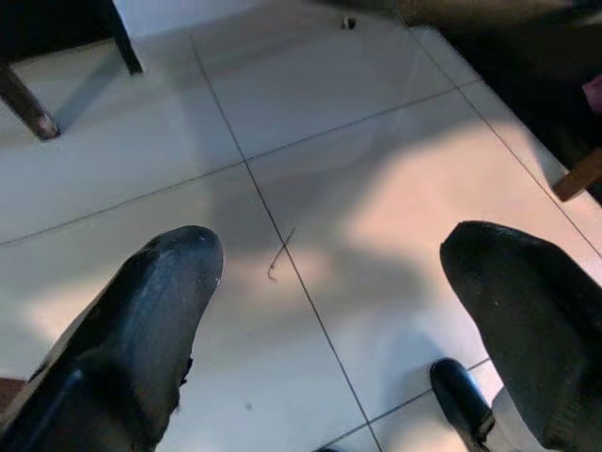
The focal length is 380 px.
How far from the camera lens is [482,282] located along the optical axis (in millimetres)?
87

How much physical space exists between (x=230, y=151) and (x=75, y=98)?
0.439m

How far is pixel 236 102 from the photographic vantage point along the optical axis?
0.945m

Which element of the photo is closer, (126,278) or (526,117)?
(126,278)

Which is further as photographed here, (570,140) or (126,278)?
(570,140)

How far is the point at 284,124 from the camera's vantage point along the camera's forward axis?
911 mm

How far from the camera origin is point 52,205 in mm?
828

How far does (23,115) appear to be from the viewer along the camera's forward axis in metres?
0.813

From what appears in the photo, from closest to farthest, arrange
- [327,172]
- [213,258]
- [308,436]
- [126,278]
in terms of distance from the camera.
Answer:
[126,278] < [213,258] < [308,436] < [327,172]

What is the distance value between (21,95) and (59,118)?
0.137m

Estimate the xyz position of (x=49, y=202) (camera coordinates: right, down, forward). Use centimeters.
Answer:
(-56.1, -4.8, 83.1)

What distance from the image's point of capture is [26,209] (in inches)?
32.59

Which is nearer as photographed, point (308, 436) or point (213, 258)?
point (213, 258)

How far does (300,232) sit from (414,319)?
0.923ft

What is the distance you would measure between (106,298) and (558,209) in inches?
37.13

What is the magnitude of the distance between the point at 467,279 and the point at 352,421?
0.610 m

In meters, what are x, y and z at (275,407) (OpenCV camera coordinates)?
(-0.051, 0.300, 0.628)

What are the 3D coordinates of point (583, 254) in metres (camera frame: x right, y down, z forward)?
(0.557, 0.060, 0.765)

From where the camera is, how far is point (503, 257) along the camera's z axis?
0.079 meters

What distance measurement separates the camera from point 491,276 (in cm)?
8.3

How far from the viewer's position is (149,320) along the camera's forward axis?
6.4 cm

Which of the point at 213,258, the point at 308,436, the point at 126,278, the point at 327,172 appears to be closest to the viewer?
the point at 126,278

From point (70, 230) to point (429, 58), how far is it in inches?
38.50
